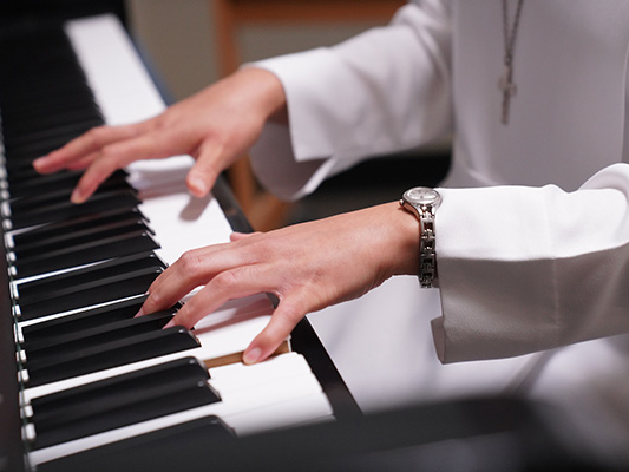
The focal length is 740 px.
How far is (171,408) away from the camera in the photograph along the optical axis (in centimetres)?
52

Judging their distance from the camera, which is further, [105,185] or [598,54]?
[105,185]

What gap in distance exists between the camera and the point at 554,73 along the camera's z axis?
0.83 m

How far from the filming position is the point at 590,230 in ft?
1.98

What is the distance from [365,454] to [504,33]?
0.70m

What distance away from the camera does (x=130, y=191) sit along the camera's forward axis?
2.89 feet

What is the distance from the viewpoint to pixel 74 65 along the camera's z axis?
1.26 meters

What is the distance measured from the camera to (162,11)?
105 inches

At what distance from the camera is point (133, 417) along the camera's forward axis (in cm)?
52

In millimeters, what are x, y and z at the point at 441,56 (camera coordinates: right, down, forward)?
(192, -271, 1109)

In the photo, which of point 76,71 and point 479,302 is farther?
point 76,71

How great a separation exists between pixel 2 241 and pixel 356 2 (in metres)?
1.62

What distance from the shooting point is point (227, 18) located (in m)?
2.26

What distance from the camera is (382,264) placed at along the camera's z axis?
621mm

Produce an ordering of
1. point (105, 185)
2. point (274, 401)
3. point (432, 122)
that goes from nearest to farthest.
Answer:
point (274, 401)
point (105, 185)
point (432, 122)

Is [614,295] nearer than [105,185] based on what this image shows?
Yes

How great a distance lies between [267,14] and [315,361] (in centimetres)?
184

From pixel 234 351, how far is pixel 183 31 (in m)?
2.31

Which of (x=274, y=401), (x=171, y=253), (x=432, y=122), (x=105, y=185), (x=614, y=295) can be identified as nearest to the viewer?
(x=274, y=401)

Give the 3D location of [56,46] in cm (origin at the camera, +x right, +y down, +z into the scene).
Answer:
(-48, -35, 136)

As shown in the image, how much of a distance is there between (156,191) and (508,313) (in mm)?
452

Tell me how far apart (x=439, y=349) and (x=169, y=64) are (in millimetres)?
2290

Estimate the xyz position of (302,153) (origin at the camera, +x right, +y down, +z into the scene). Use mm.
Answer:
(-17, -118, 1063)
